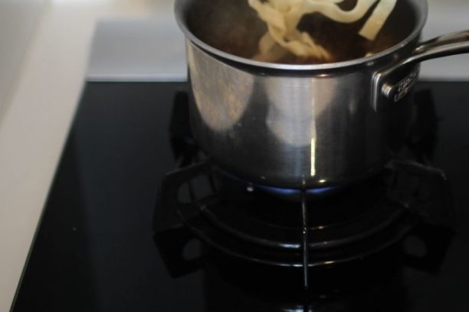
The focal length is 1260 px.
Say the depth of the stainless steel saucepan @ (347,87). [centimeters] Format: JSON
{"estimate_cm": 79.9}
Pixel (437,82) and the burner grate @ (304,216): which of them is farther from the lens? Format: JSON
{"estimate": "pixel (437,82)"}
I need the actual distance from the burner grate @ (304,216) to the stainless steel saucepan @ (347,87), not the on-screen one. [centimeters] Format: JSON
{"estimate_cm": 9.6}
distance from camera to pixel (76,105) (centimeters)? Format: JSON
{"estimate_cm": 96.1}
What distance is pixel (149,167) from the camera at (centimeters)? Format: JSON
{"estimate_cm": 90.6}
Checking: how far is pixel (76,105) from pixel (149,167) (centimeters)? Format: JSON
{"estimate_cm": 9.5}
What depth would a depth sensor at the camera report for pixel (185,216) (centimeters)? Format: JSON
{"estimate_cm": 85.2}
